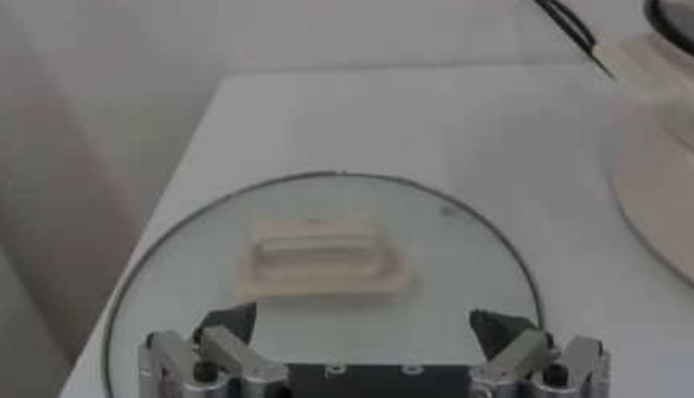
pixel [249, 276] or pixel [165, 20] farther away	Pixel [165, 20]
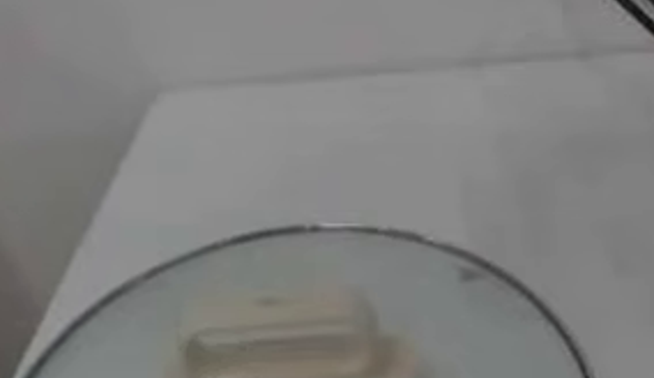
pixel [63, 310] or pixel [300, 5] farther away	Pixel [300, 5]
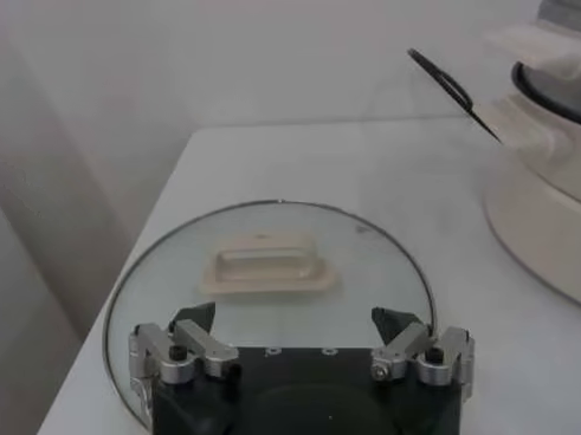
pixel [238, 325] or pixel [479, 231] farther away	Pixel [479, 231]
